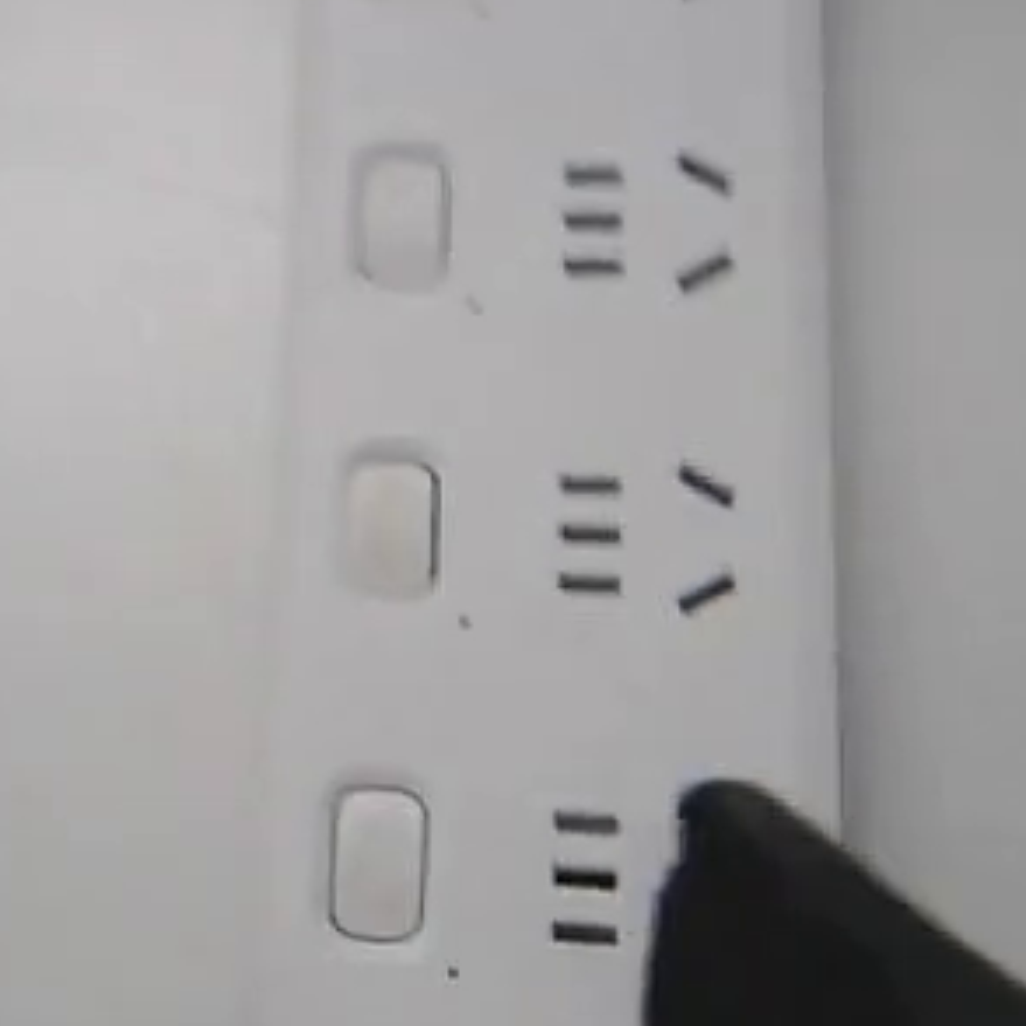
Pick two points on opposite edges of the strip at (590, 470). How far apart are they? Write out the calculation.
Real size ≈ 7.3 cm
Edges: (285, 470), (831, 470)
Apparent size = 831 − 285 = 546 px
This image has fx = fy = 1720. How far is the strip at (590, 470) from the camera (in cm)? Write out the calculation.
Distance = focal length × real size ÷ apparent size = 1720 × 7.3 ÷ 546 = 23.0 cm
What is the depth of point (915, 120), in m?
0.270
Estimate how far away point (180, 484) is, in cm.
26.3
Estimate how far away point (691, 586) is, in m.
0.227
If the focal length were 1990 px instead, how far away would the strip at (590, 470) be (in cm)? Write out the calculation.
Distance = focal length × real size ÷ apparent size = 1990 × 7.3 ÷ 546 = 26.6 cm
